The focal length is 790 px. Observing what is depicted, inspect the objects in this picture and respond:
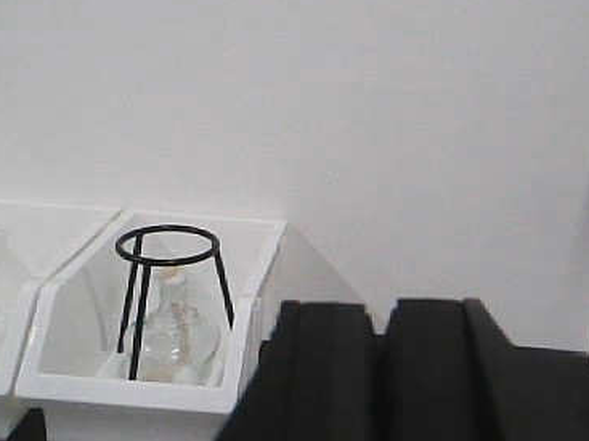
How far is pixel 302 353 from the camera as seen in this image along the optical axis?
4.03 inches

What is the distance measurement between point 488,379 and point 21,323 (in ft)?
1.83

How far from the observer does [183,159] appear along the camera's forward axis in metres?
0.77

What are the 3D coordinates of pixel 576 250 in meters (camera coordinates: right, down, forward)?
(0.271, 0.030, 0.751)

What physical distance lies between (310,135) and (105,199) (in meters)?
0.21

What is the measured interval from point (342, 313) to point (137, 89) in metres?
0.67

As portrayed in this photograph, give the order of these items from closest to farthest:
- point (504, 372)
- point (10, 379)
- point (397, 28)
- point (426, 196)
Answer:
point (504, 372), point (10, 379), point (397, 28), point (426, 196)

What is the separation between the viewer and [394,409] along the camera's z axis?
0.303 ft

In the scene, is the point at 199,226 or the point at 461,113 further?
the point at 199,226

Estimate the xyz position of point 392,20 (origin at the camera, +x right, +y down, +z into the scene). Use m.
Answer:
(0.087, -0.181, 0.702)

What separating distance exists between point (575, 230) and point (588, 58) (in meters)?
0.17

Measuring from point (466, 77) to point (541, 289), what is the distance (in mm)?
223

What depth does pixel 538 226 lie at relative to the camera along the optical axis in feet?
2.45

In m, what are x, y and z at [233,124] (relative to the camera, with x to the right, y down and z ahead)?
(-0.057, -0.090, 0.751)

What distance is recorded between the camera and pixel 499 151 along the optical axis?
72.9 cm

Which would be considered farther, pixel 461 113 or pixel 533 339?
pixel 533 339

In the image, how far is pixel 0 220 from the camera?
0.80 m

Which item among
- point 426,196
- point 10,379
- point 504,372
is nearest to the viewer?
point 504,372

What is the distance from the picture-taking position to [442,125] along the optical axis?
0.73 metres

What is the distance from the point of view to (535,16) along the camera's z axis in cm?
68.5

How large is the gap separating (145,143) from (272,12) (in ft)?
0.57

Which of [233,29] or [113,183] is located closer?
[233,29]

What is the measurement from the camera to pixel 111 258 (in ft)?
2.36
